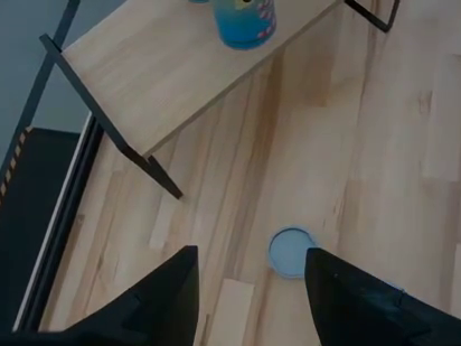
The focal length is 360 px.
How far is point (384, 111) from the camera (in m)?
0.505
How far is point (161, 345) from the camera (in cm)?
6.5
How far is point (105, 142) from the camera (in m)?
0.584
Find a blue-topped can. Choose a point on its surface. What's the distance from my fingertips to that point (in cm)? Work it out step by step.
Where the fingertips would meet: pixel (259, 269), depth ≈ 11.0 cm
Blue-topped can: pixel (244, 17), depth ≈ 36.0 cm
Forward = object depth − fingertip depth = 36.0 − 11.0 = 25.0 cm
Right of the fingertips ≈ 0.8 cm
Down from the fingertips ≈ -20.7 cm
Distance = √(forward² + right² + down²) = √(25.0² + 0.8² + (-20.7)²) = 32.5 cm
